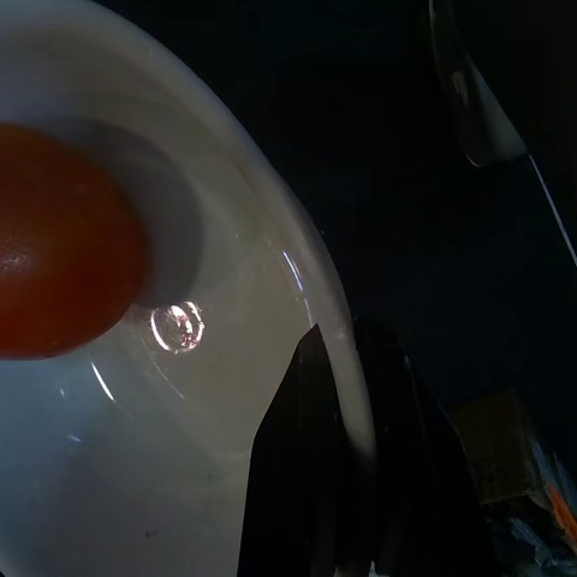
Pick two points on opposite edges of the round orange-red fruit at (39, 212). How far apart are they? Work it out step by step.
Physical size: about 5.3 cm
Opposite edges: (39, 131), (39, 357)
Apparent size = 357 - 131 = 226 px
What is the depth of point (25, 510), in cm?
15.3
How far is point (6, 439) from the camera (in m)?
0.158
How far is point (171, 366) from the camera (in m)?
0.148
